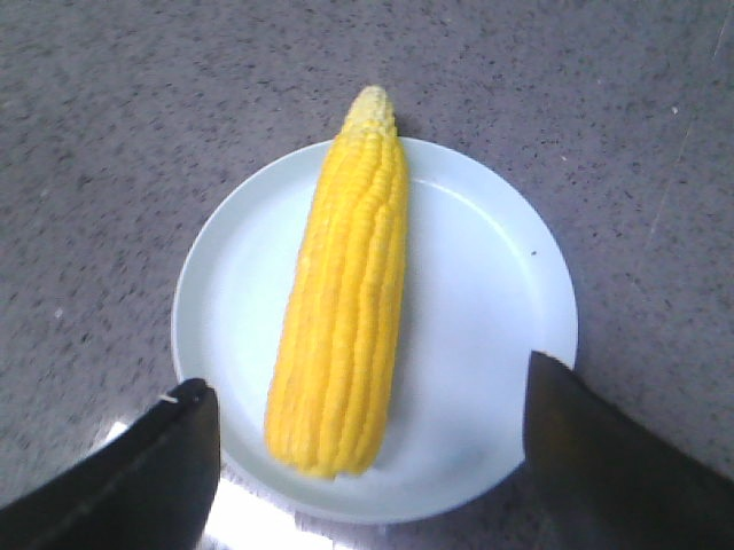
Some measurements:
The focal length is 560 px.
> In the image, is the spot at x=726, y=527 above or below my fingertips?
below
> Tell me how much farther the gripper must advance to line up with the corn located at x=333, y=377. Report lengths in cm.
9.0
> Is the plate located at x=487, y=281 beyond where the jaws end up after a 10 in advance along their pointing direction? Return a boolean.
false
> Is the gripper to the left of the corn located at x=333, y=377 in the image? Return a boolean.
false
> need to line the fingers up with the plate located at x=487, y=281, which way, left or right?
right
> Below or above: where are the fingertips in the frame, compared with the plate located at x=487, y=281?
below
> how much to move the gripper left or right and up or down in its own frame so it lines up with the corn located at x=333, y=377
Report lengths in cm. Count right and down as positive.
(-1.5, 4.8)
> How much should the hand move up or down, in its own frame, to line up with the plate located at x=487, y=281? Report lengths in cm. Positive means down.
3.3
